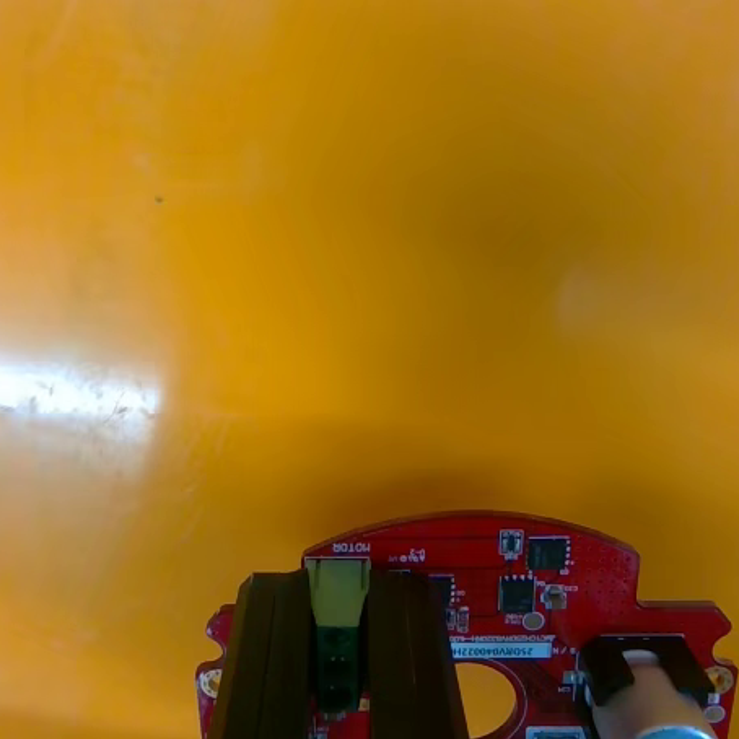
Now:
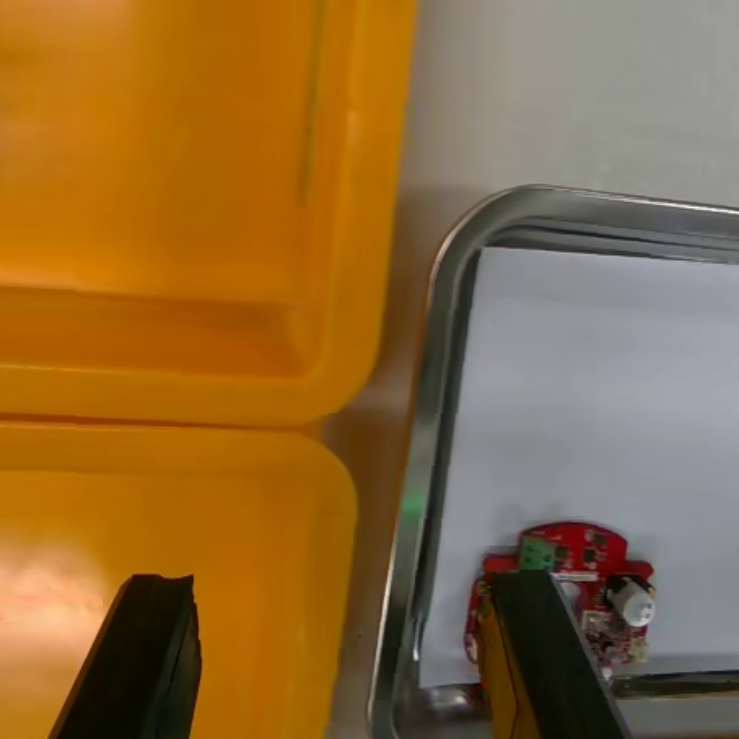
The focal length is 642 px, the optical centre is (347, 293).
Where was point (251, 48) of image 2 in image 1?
out of view
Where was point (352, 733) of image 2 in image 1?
out of view
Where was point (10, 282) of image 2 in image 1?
out of view
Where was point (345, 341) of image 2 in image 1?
out of view
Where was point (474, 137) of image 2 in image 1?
out of view
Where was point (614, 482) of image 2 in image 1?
out of view
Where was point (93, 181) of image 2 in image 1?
out of view
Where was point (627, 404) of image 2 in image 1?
out of view
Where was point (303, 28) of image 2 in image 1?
out of view
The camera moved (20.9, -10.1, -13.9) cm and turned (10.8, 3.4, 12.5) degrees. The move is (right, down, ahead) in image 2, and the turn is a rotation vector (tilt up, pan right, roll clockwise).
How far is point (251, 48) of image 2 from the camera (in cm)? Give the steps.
In image 1: out of view, so can't triangulate
Depth ~ 22.5 cm
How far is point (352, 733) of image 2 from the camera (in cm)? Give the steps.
In image 1: out of view, so can't triangulate
Depth ~ 30.2 cm
